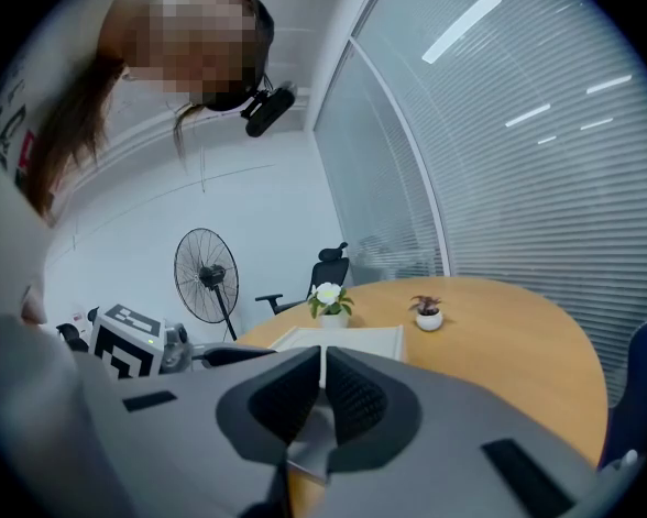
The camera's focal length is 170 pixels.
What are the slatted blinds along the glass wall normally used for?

Blocking light and giving privacy

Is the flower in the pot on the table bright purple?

No, the flower is white.

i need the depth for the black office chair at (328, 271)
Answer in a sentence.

The depth is 4.7 ft.

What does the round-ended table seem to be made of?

Light-coloured wood

